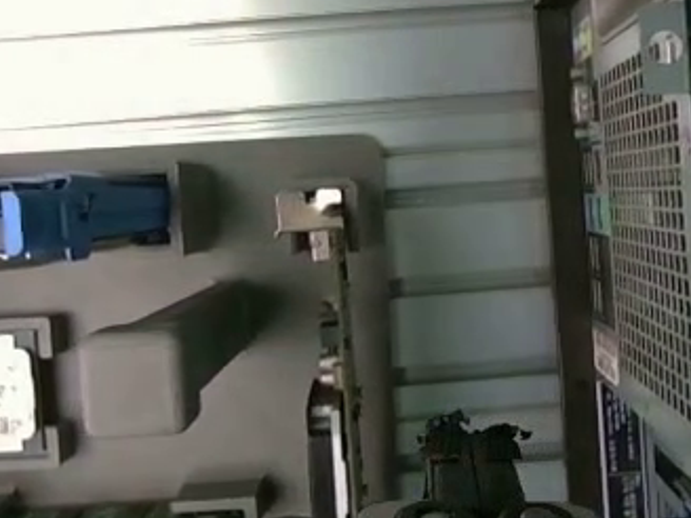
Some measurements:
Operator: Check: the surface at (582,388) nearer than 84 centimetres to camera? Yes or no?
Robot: Yes.
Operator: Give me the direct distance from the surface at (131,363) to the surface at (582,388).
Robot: Roughly 20.2 centimetres in a straight line.
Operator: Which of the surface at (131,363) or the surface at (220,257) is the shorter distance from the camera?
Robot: I'd say the surface at (131,363).
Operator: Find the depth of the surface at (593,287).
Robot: 34.4 centimetres.
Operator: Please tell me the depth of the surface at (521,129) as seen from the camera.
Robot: Somewhere near 36.2 centimetres.
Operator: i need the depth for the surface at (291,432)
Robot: The surface at (291,432) sits about 37.7 centimetres away.
